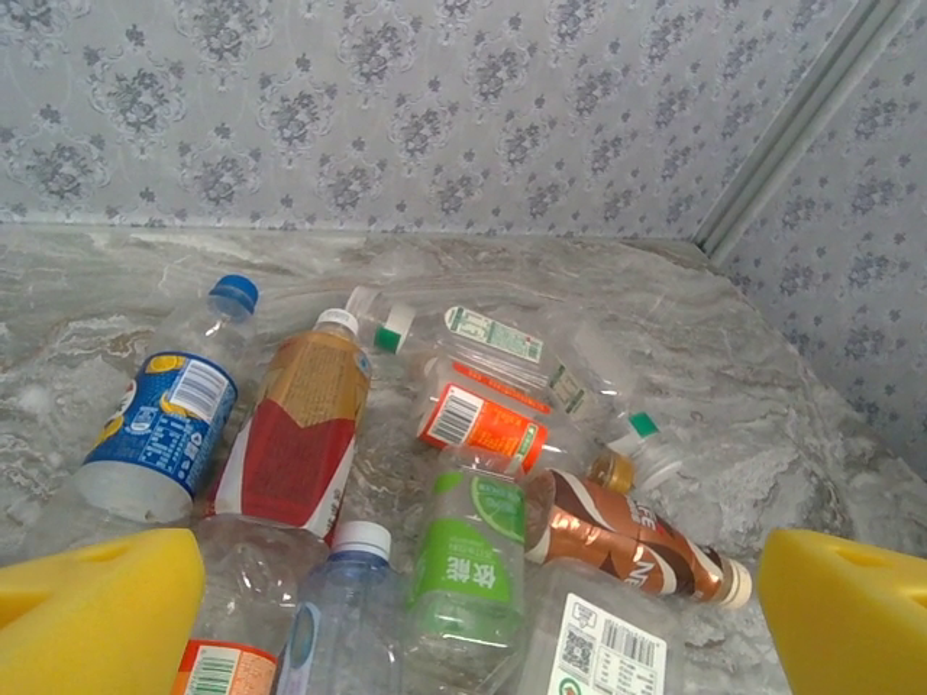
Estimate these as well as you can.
Prompt: If you tore the picture into two strips with a vertical tear separating the green-labelled bottle at (x=467, y=558) from the blue-labelled bottle at (x=167, y=413), which strip would the green-labelled bottle at (x=467, y=558) be on, the left or right strip?
A: right B: left
Response: A

Prompt: Knock the blue-labelled bottle at (x=167, y=413) into the green-labelled bottle at (x=467, y=558): which way does the green-labelled bottle at (x=467, y=558) go on camera, right or left?
A: right B: left
Response: A

